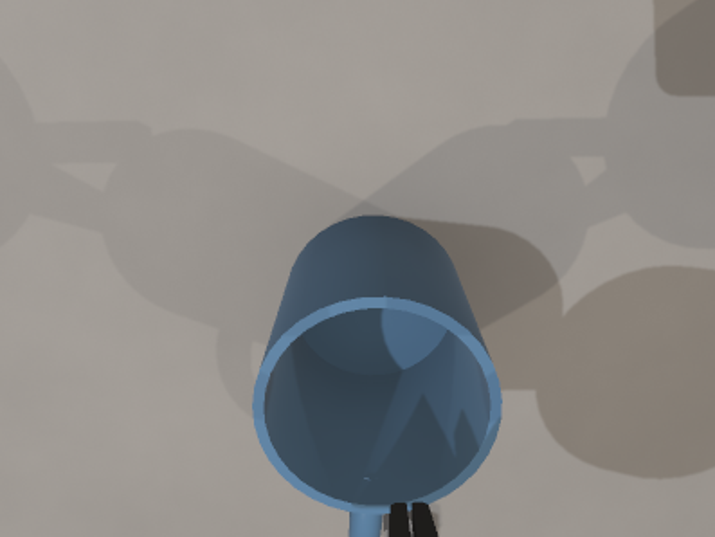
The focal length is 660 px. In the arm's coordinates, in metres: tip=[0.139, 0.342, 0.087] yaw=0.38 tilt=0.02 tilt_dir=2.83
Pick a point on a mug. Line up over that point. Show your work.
Mug: at (375, 375)
Spot straight below the gripper: (392, 332)
Offset right in the image ≈ -0.007 m
Offset up in the image ≈ -0.019 m
Image right, in the arm's axes = (cos(yaw), sin(yaw)) = (cos(0.38), sin(0.38)) = (0.929, 0.371)
Image up, in the arm's axes = (-sin(yaw), cos(yaw)) = (-0.371, 0.929)
Move = offset right * image right + offset up * image up = -0.007 * (0.929, 0.371) + (-0.019) * (-0.371, 0.929) = (0.001, -0.020) m
Goal = tip + move = (0.139, 0.342) + (0.001, -0.020) = (0.140, 0.322) m
Distance to move = sqrt(0.001^2 + (-0.020)^2) = 0.02002 m
Lined up already (within 0.02 m)? 0.02002 >= 0.02, so no
